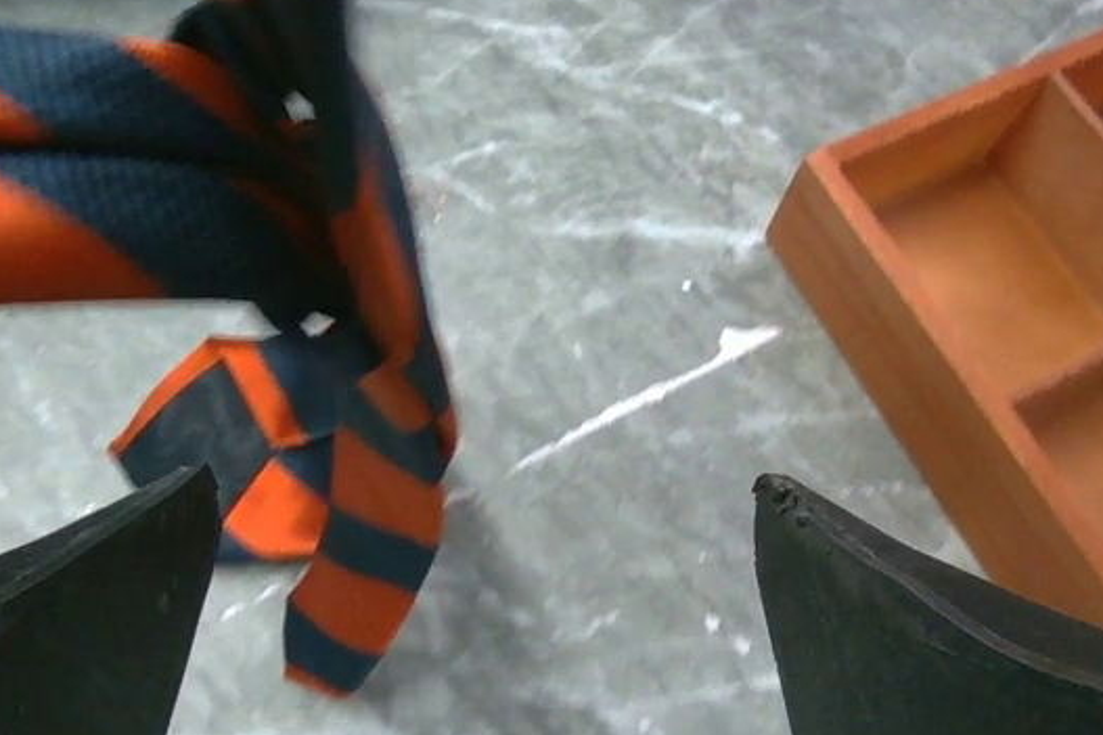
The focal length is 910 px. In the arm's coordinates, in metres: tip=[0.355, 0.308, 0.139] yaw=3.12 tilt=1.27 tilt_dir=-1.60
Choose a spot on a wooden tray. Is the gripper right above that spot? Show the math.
Wooden tray: pixel (1081, 250)
Going straight down, the gripper lands at: (493, 617)
Offset right in the image ≈ 0.194 m
Offset up in the image ≈ 0.116 m
Image right, in the arm's axes = (cos(yaw), sin(yaw)) = (cos(3.12), sin(3.12)) = (-1.000, 0.022)
Image up, in the arm's axes = (-sin(yaw), cos(yaw)) = (-0.022, -1.000)
Move = offset right * image right + offset up * image up = 0.194 * (-1.000, 0.022) + 0.116 * (-0.022, -1.000) = (-0.197, -0.112) m
Goal = tip + move = (0.355, 0.308) + (-0.197, -0.112) = (0.158, 0.196) m
Distance to move = sqrt((-0.197)^2 + (-0.112)^2) = 0.227 m
Lined up (within 0.02 m)? 0.227 >= 0.02, so no
